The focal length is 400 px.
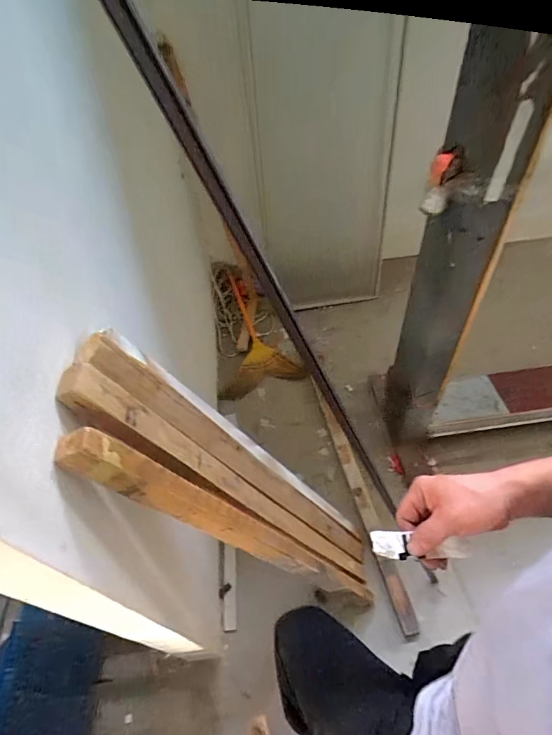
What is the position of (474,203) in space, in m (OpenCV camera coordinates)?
(0.424, -0.351, 0.848)

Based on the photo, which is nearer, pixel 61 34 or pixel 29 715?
pixel 61 34

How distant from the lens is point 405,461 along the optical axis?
1.614 metres

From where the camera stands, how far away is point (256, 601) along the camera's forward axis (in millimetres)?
1330

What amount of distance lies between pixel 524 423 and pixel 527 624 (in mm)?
1500

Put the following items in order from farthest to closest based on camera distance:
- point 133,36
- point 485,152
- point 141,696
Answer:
point 141,696
point 485,152
point 133,36

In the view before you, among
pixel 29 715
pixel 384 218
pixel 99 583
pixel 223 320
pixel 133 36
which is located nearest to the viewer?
pixel 133 36

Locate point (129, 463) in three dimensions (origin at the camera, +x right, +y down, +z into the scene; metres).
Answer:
(-0.190, 0.124, 0.518)

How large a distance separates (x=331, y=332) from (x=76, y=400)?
1790mm

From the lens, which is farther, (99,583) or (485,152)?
(485,152)

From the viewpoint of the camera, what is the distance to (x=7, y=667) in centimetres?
96.6

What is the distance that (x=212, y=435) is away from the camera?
75.7 centimetres

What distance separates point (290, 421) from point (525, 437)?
3.140 ft

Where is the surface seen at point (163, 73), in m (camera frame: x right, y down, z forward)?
(-0.072, -0.189, 0.255)

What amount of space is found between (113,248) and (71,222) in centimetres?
9.6

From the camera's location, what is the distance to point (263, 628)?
1295 mm

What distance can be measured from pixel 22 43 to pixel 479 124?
778mm

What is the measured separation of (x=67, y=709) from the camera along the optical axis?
41.49 inches

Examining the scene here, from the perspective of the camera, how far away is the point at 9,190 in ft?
1.779

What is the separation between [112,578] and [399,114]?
190.6 cm

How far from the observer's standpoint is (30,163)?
0.491 m

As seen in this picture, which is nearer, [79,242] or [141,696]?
[79,242]

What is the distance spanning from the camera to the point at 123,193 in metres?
0.542
